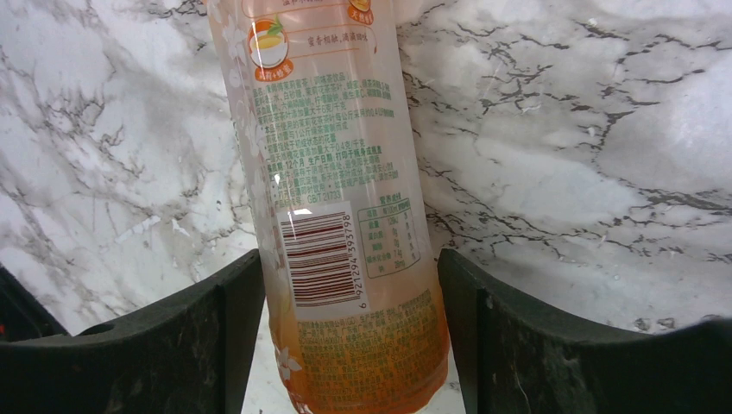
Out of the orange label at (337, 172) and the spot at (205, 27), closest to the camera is the orange label at (337, 172).
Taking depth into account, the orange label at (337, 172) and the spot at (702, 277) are 12.2 centimeters apart.
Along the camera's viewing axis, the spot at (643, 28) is 11.5 centimeters out.
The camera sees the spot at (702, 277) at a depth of 11.9 centimeters.
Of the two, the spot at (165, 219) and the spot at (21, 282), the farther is the spot at (21, 282).
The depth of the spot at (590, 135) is 12.7 centimeters.
